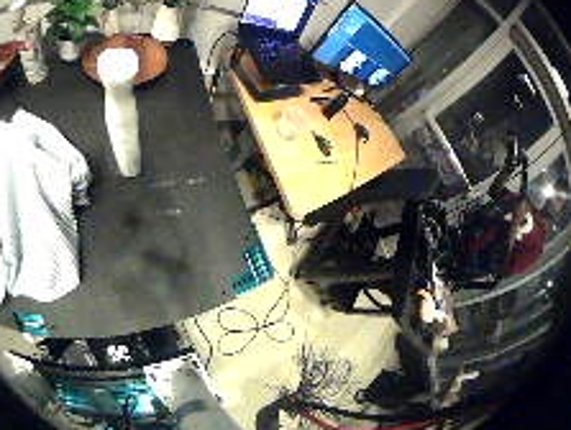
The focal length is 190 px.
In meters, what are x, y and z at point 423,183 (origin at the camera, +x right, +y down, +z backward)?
(0.544, -0.083, -0.674)

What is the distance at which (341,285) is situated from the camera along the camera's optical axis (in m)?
1.339

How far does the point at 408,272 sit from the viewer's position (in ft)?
2.275

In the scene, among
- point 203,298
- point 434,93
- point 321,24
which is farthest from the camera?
point 434,93

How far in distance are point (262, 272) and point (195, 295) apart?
0.157 m

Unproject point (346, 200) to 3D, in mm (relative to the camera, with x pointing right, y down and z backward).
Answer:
(270, -52, -853)

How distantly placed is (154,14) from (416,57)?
2.538 m

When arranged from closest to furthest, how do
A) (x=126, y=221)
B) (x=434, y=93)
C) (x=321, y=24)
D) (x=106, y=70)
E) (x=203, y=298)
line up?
(x=106, y=70) < (x=126, y=221) < (x=203, y=298) < (x=321, y=24) < (x=434, y=93)

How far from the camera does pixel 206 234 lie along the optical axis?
1.333 ft

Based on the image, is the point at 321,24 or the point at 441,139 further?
the point at 441,139

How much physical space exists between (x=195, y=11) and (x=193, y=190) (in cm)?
69.7

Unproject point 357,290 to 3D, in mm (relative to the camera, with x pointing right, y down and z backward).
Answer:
(510, 568, -1399)

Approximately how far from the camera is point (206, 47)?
1.913 ft

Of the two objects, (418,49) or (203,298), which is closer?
(203,298)

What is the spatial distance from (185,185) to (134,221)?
136 millimetres

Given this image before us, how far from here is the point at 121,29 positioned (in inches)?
12.46

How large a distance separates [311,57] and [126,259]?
1.075m

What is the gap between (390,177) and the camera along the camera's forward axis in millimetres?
854

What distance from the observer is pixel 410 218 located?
909 mm

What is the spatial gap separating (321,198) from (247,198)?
30.61 inches

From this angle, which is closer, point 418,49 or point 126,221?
point 126,221

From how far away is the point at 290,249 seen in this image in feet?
4.824

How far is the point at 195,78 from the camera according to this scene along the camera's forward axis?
46.6cm
